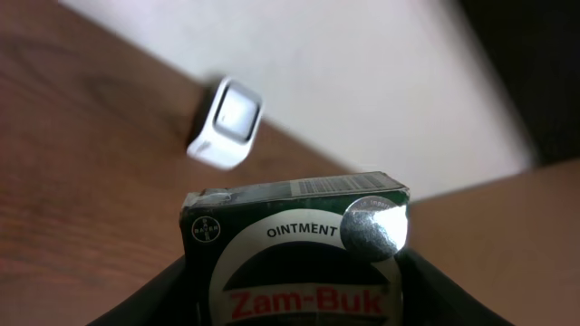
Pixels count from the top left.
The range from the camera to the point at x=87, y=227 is 34 centimetres.
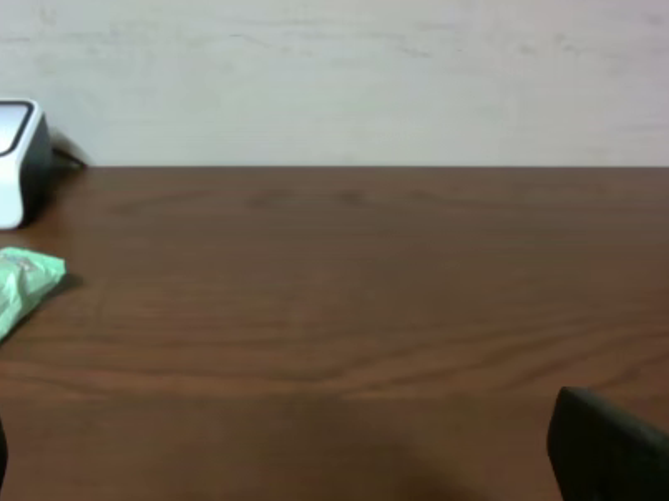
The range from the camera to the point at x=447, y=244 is 48 centimetres.
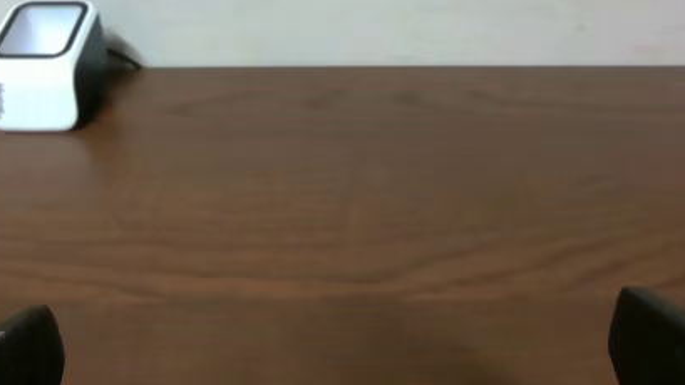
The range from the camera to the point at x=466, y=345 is 30 centimetres.
